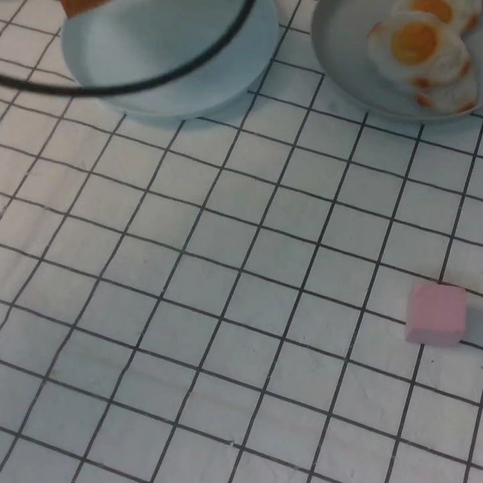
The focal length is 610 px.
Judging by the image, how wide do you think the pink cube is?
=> 3.8 centimetres
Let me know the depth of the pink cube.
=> 41.1 centimetres
